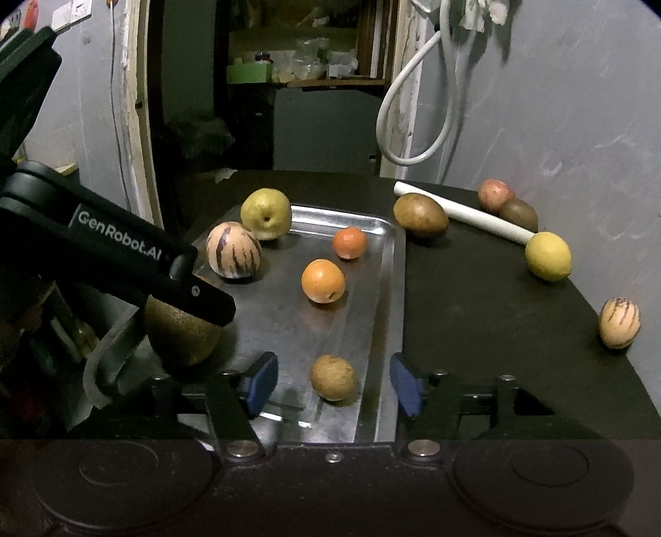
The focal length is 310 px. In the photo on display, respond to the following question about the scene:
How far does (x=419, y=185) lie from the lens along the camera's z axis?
20.64 inches

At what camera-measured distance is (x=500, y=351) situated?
22.1cm

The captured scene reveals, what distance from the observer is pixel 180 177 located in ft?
4.864

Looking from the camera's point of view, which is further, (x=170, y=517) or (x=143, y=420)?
(x=143, y=420)

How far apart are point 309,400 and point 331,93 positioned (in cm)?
108.1

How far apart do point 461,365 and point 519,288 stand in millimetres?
149

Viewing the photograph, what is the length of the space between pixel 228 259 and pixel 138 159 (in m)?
0.735

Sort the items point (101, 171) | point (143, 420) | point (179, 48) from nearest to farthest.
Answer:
1. point (143, 420)
2. point (101, 171)
3. point (179, 48)

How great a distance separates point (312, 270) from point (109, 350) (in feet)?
0.553

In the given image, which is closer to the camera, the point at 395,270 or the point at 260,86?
the point at 395,270

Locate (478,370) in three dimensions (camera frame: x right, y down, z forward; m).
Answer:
(0.108, 0.064, 0.206)

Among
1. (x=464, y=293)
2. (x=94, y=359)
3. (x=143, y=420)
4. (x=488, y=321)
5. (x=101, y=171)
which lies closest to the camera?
(x=143, y=420)

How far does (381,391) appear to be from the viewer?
17.5 cm

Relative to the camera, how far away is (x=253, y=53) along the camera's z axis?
4.882 feet

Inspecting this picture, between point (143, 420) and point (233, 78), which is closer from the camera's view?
point (143, 420)

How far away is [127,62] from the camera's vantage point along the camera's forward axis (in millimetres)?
526

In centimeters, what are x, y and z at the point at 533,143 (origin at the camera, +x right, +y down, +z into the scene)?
(32.0, -22.4, 38.0)

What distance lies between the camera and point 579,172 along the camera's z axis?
0.955 feet

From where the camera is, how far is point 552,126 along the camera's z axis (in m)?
0.326

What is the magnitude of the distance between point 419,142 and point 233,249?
665 mm

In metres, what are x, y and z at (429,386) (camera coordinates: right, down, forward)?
(0.032, 0.034, 0.095)

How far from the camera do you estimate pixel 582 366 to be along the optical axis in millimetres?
207

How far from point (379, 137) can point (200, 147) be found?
1188mm
